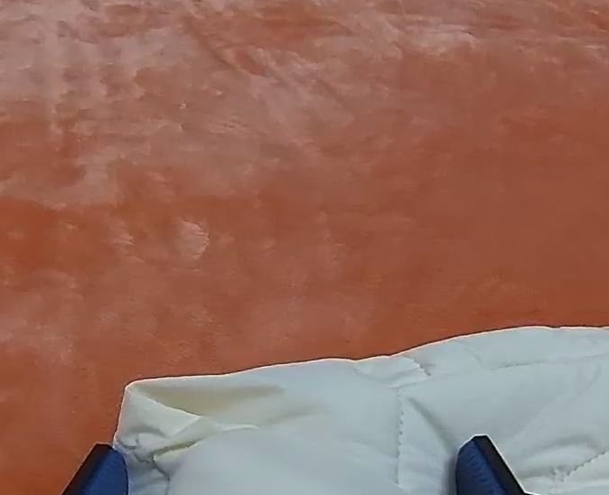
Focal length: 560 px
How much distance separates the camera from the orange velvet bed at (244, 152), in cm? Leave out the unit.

20.1

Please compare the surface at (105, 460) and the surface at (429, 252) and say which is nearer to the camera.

surface at (105, 460)

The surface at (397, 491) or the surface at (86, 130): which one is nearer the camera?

surface at (397, 491)

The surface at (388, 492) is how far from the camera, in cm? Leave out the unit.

10.1

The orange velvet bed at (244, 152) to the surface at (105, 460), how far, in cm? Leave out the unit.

13.1

